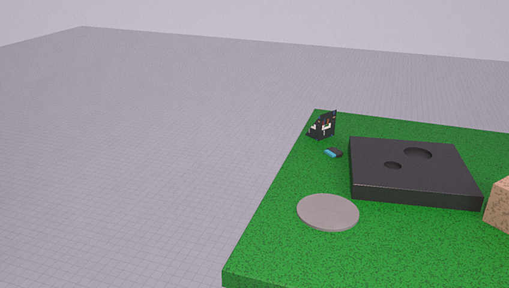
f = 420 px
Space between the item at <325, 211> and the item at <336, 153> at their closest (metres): 0.125
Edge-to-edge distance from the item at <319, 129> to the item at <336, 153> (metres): 0.042
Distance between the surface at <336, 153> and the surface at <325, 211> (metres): 0.179
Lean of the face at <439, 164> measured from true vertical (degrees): 90
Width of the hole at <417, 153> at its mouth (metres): 0.047
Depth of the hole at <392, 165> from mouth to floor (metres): 0.006
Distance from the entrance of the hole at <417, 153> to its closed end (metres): 0.006
